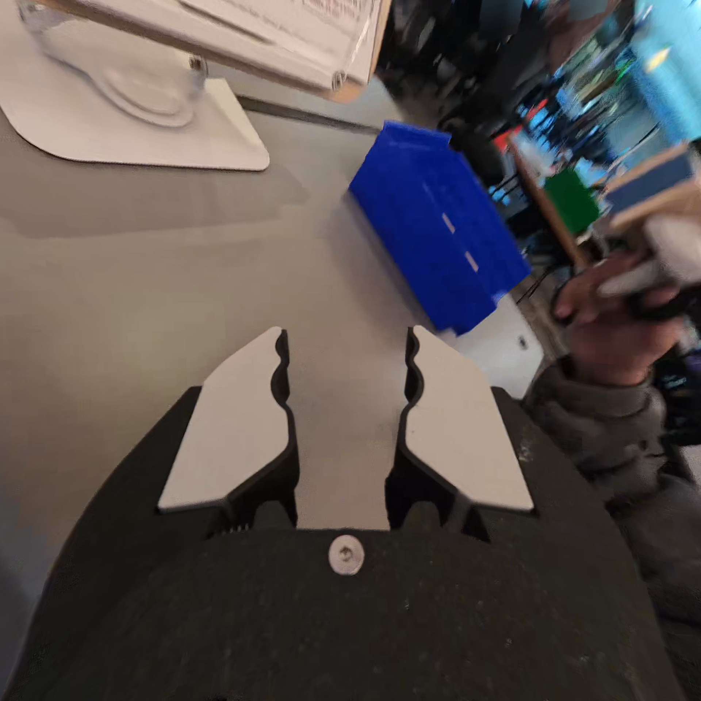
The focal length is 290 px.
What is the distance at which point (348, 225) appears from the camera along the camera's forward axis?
0.422 metres

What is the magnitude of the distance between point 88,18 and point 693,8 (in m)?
6.466

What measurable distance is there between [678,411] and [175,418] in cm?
317.7

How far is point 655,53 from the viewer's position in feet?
11.937

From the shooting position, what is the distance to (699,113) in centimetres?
373.4

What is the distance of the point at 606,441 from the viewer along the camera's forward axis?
333mm

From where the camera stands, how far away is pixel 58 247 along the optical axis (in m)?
0.210

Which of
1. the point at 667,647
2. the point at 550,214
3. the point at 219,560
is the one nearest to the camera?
the point at 219,560

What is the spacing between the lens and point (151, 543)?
0.054 metres

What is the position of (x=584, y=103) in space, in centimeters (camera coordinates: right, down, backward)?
(316.6, -334.4, -398.1)

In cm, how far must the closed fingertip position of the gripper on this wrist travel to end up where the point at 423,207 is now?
31.4

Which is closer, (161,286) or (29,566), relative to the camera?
(29,566)

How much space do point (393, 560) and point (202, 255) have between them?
29.4 cm

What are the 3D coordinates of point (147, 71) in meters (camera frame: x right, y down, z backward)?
(-0.203, -0.279, -0.294)

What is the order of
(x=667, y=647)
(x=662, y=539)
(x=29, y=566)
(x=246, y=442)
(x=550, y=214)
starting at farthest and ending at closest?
(x=550, y=214), (x=662, y=539), (x=667, y=647), (x=29, y=566), (x=246, y=442)

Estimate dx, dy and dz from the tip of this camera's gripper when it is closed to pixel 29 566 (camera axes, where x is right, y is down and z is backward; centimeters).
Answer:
(-16.8, 12.3, -1.1)

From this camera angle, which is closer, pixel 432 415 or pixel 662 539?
pixel 432 415

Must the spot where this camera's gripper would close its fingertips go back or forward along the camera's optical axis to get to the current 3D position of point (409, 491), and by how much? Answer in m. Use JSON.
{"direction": "back", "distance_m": 0.068}

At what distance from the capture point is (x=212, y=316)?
258 millimetres

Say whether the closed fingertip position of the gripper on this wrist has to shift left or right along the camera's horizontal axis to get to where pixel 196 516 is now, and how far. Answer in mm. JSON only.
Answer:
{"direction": "left", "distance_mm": 29}

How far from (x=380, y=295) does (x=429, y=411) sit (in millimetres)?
338

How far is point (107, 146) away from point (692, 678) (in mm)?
687

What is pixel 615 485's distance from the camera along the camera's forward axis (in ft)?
1.240

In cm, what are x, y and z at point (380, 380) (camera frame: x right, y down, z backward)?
(3.6, 3.6, -35.2)

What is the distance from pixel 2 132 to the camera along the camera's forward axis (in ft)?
0.703

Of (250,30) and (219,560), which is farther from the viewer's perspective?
(250,30)

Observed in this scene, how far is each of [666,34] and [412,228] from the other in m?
6.083
